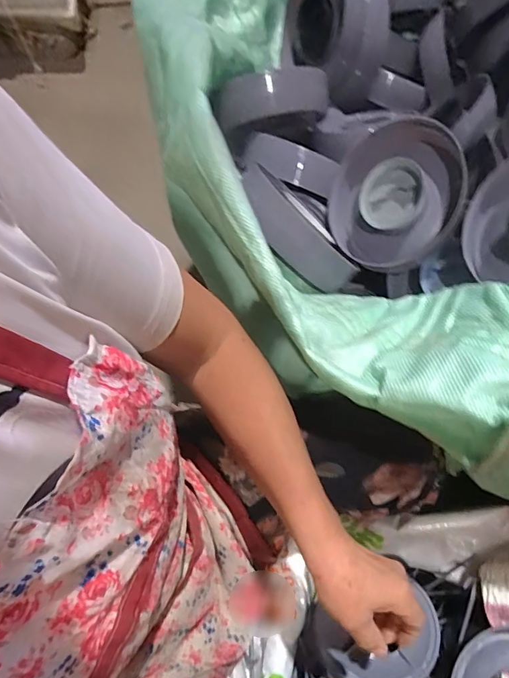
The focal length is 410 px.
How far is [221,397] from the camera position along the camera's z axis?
0.344m

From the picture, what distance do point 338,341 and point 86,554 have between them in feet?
0.894

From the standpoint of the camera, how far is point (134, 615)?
10.52 inches

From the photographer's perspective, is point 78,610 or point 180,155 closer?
point 78,610

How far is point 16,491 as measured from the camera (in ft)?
0.679

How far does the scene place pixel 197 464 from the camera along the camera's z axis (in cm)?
43.5

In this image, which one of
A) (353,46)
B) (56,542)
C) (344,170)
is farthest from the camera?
(353,46)

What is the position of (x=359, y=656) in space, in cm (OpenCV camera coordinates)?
(12.3, 38.1, 39.6)

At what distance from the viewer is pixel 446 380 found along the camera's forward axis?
30.9 centimetres

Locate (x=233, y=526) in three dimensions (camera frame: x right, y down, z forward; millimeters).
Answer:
(-22, 210, 417)

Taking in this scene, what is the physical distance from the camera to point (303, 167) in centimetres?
59.9

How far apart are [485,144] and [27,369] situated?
60.7 centimetres

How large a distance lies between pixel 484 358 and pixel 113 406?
270 mm

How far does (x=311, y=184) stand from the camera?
0.598m

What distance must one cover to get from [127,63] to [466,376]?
180.3 centimetres

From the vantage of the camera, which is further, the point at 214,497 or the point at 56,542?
the point at 214,497

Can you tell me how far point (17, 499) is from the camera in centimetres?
20.7

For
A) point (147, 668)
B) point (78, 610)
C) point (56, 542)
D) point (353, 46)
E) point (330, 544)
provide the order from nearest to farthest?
point (56, 542)
point (78, 610)
point (330, 544)
point (147, 668)
point (353, 46)

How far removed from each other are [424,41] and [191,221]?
501 millimetres

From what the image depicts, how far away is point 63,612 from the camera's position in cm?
22.1

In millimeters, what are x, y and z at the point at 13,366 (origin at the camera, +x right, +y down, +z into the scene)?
(-106, 19, 208)

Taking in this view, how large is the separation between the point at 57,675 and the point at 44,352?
0.596 feet

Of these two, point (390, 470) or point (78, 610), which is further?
point (390, 470)
